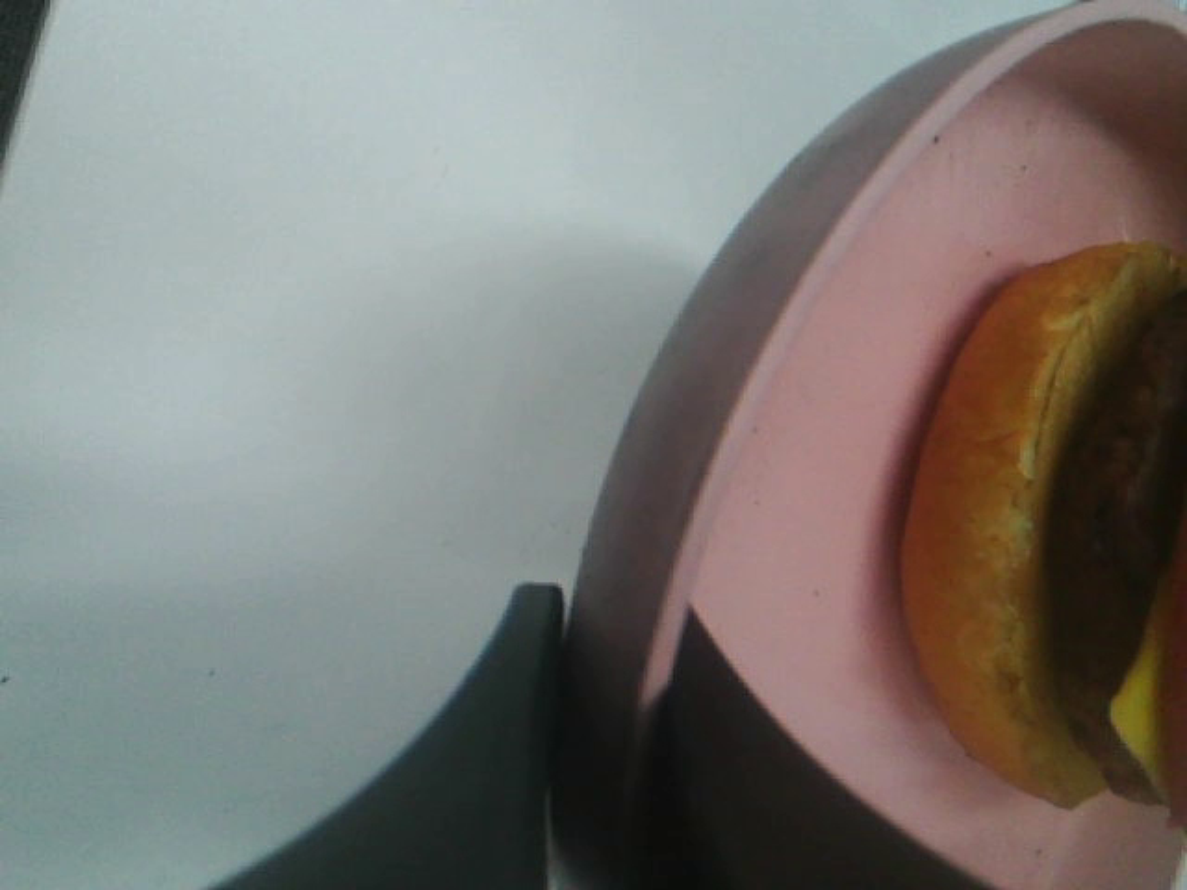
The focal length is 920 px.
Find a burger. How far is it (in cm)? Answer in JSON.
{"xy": [1039, 540], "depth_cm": 13.2}
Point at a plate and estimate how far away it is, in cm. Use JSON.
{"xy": [796, 520], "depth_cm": 13.4}
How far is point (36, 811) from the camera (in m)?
0.207
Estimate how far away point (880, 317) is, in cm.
13.8
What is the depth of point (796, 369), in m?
0.129
